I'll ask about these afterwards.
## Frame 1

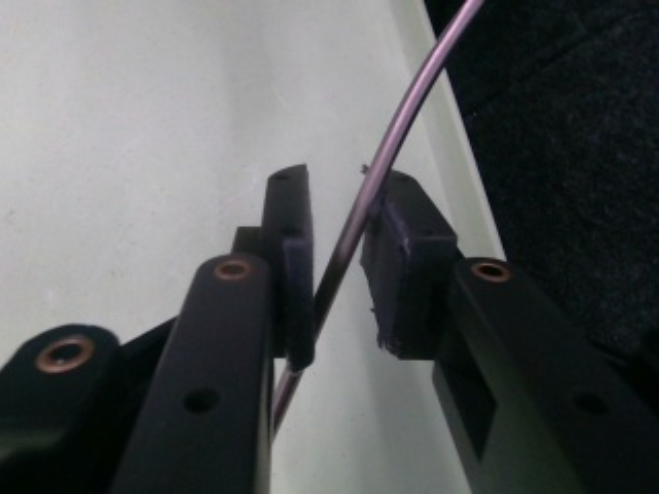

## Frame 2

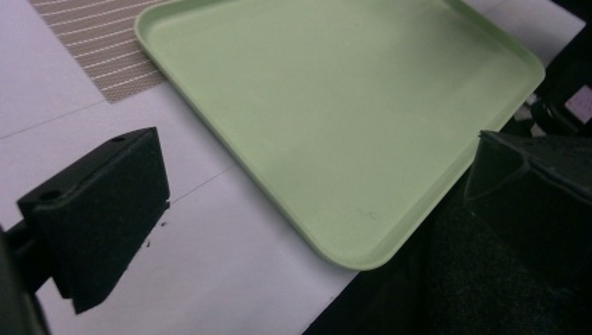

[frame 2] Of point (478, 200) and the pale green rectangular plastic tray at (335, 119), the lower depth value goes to point (478, 200).
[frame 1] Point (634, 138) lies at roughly 15.3 centimetres from the camera.
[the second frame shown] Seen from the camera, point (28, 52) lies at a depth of 21.4 centimetres.
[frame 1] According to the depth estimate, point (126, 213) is 16.9 centimetres from the camera.
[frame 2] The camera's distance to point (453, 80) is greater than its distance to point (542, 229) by 25.2 centimetres.
